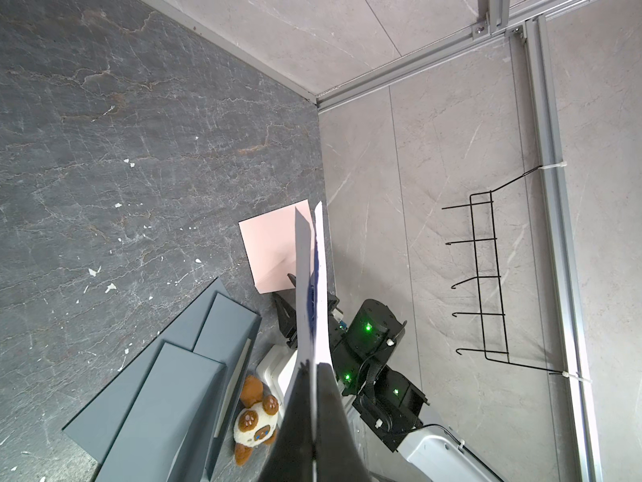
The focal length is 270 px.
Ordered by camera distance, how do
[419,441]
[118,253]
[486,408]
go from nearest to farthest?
[118,253] → [419,441] → [486,408]

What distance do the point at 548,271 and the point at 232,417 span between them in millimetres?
635

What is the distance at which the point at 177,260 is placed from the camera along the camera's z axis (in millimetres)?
370

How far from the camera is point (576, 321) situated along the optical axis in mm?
514

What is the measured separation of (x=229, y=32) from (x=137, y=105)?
0.799 feet

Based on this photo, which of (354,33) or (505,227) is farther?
(505,227)

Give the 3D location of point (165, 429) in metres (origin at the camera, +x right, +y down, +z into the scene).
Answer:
(-0.198, 0.222, 0.344)

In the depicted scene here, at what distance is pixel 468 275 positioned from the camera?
630mm

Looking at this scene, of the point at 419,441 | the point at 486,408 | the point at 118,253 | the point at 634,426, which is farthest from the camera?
the point at 486,408

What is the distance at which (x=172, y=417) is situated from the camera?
35.2 centimetres

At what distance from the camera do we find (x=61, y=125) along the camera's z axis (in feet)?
0.90

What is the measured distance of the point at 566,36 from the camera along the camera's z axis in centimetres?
49.9

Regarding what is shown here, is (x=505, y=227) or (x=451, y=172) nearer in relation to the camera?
(x=505, y=227)

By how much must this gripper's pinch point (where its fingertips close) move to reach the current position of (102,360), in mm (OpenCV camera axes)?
(-238, 76, 197)

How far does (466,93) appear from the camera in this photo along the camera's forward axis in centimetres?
59.7

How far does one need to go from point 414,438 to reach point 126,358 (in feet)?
1.18

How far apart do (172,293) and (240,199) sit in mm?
183

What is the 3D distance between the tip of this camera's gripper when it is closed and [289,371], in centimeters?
41.3

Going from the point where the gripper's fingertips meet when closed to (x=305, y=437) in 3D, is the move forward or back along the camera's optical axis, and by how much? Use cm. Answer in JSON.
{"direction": "back", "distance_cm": 3.1}

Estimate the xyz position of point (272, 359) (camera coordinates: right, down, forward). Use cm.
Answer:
(-8.7, 19.7, 48.8)

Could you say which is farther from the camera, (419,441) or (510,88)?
(510,88)

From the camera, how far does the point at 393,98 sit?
0.68 meters

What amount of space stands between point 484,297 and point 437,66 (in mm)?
508

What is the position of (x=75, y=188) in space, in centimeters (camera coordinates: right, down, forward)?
(-26.5, -5.4, 28.2)

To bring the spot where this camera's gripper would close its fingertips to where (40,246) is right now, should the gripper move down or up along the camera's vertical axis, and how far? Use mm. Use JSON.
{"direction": "up", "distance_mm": 42}

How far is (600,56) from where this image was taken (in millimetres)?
479

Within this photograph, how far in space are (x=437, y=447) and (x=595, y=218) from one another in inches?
18.96
